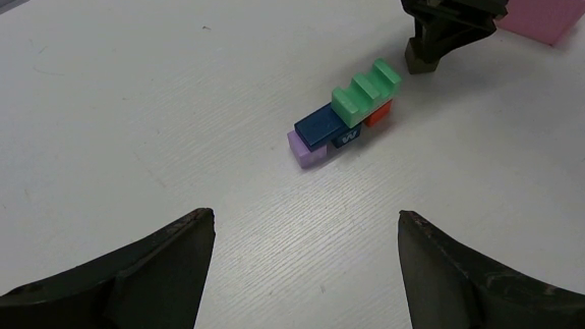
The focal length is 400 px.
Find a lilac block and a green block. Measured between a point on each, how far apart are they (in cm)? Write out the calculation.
Lilac block: at (306, 157), depth ≈ 39.2 cm
Green block: at (371, 89), depth ≈ 35.8 cm
Gap in the image plane ≈ 8.4 cm
Depth gap = 39.2 - 35.8 = 3.4 cm
Distance = sqrt(gap in the image plane^2 + depth gap^2) = sqrt(8.4^2 + 3.4^2) = 9.1 cm
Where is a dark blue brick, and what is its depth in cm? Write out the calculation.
Location: (322, 126)
Edge pixels: (302, 139), (339, 117)
Size in pixels = sqrt((339 - 302)^2 + (139 - 117)^2) = 43 px
Actual size ≈ 4.1 cm
Depth = focal length * actual size / size in pixels = 400 * 4.1 / 43 = 38.1 cm
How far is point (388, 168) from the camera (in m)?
0.410
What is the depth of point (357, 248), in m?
0.384
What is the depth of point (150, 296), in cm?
9.4
